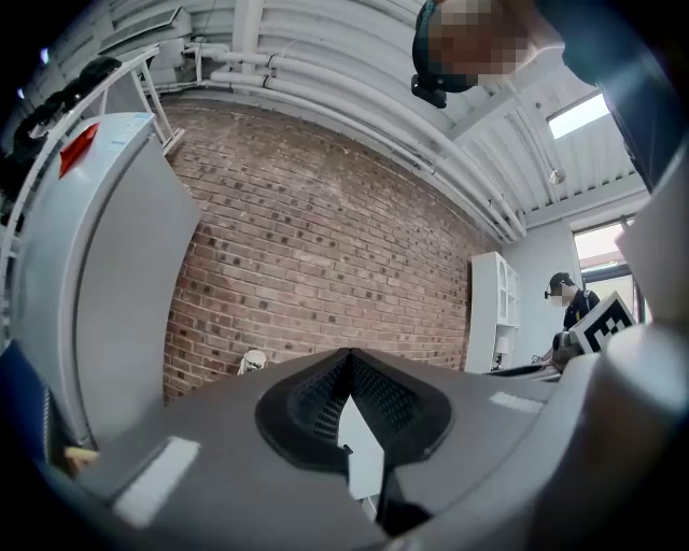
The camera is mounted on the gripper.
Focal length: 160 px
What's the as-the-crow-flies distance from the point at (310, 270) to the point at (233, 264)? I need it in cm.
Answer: roughly 38.6 cm
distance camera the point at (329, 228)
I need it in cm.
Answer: roughly 91.1 cm
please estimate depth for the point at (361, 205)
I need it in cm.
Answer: roughly 102.1 cm
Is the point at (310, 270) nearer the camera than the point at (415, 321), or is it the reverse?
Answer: the point at (310, 270)
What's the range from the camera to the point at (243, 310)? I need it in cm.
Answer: roughly 68.2 cm
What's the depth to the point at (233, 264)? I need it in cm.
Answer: roughly 69.1 cm
